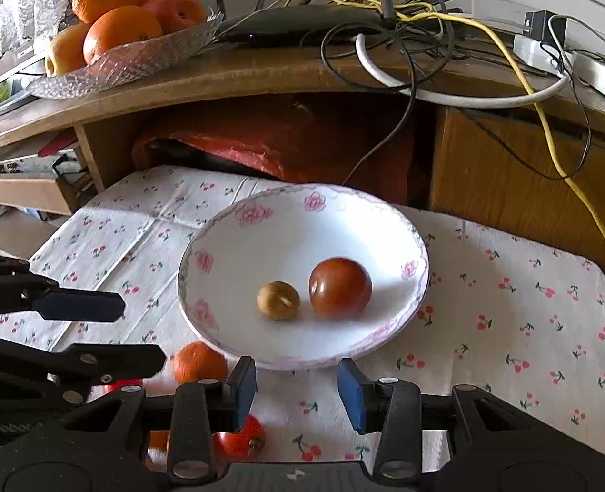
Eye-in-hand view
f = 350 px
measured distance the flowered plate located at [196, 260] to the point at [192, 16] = 0.276 m
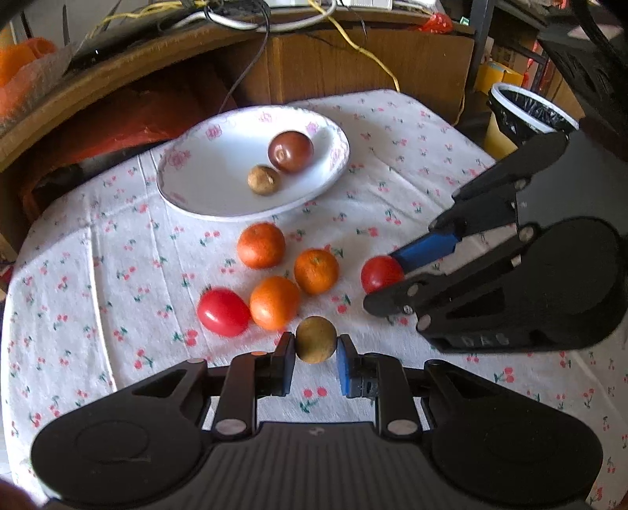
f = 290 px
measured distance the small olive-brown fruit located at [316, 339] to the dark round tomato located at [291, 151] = 0.169 m
